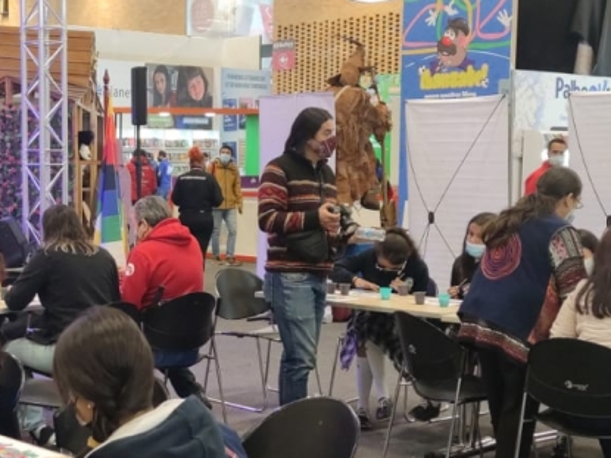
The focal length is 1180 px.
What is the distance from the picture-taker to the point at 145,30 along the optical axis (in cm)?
1660

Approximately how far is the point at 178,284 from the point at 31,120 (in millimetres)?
4982

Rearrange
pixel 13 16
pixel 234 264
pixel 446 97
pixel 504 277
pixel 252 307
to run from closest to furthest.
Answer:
1. pixel 504 277
2. pixel 252 307
3. pixel 446 97
4. pixel 234 264
5. pixel 13 16

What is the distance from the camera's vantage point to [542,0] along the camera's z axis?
932 centimetres

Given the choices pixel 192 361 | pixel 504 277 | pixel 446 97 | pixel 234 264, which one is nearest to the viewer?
pixel 504 277

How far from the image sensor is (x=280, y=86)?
1309cm

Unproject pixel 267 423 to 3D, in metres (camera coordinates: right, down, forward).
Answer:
(-0.09, 0.43, 2.62)

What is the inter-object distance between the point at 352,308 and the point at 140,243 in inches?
39.2

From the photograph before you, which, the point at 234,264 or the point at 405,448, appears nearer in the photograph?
the point at 405,448

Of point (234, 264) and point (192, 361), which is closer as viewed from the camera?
point (192, 361)

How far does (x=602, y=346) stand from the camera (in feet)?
12.5

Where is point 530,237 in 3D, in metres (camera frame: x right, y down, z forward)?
(0.77, 0.03, 4.27)

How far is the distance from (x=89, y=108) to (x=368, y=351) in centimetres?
526

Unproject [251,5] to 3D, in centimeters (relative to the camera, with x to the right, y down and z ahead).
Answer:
(-77, -315, 1671)

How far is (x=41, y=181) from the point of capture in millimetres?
9190

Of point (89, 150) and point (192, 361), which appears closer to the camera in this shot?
point (192, 361)

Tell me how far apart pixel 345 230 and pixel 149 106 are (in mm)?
10060

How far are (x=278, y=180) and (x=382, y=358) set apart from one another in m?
1.31

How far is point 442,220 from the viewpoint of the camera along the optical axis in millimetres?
8882

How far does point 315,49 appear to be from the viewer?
41.7ft

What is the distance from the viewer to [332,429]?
255 centimetres

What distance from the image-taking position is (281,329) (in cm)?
493

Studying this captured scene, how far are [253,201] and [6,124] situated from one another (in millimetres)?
4196
